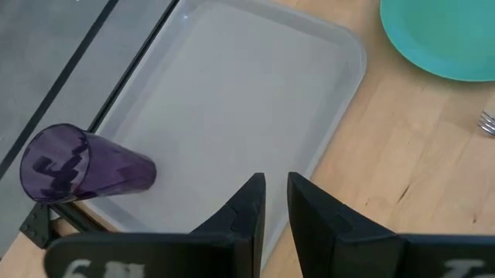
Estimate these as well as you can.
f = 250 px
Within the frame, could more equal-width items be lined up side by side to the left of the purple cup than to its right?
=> No.
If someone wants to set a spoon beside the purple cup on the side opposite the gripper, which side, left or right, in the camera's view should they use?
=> Left.
